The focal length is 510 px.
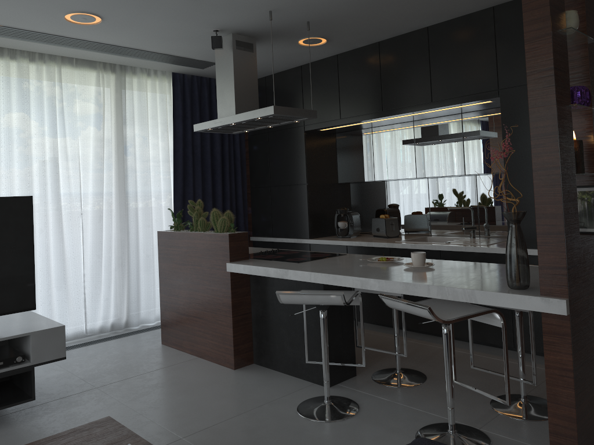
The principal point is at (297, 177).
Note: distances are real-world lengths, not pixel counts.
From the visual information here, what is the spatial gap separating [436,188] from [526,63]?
9.42 ft

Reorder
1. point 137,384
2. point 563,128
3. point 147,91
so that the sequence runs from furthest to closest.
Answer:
1. point 147,91
2. point 137,384
3. point 563,128

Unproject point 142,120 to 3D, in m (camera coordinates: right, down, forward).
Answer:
(-1.54, -0.56, 5.13)

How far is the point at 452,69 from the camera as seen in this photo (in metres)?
4.05

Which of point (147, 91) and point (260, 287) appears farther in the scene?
point (147, 91)

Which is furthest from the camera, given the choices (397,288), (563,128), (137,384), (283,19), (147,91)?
(147,91)

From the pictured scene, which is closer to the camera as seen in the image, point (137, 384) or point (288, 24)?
point (137, 384)

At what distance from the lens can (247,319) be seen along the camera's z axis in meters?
3.73

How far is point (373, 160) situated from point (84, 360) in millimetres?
3156

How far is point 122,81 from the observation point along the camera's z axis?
4996mm

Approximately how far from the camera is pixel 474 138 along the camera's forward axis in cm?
443

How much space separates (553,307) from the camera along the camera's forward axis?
2.04 m

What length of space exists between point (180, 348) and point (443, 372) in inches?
81.0

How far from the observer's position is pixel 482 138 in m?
4.37

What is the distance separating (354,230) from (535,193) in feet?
10.1

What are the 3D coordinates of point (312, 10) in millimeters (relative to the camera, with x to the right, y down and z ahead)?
(116, -1210, 3727)

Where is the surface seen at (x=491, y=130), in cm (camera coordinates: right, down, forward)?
(164, -39, 431)

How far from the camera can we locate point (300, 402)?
300 centimetres

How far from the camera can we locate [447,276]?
267cm

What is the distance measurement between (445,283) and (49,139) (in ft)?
12.0

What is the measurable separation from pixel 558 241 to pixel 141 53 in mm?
3772

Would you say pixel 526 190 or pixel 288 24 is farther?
pixel 288 24

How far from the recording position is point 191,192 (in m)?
5.41
